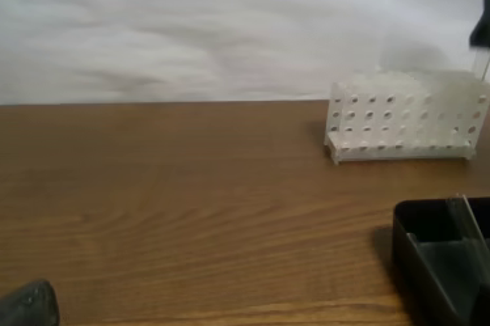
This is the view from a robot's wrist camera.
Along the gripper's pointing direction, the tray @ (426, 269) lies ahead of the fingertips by 17 cm.
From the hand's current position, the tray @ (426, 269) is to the right.
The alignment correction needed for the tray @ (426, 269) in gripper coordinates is 11 cm right and 14 cm down.
